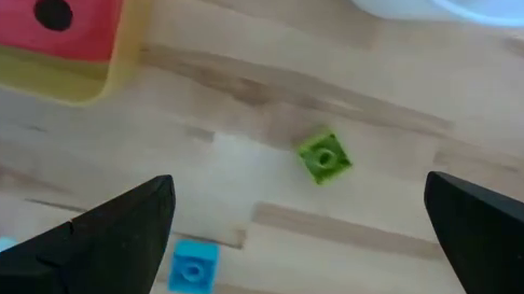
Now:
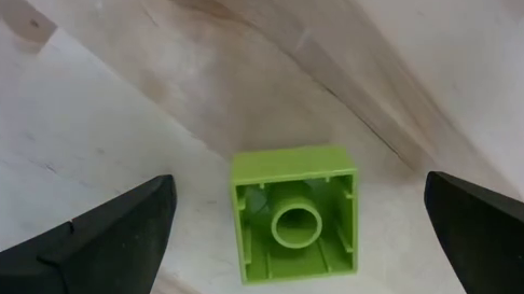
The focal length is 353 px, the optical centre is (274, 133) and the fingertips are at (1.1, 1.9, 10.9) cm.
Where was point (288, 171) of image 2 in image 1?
[319, 135]
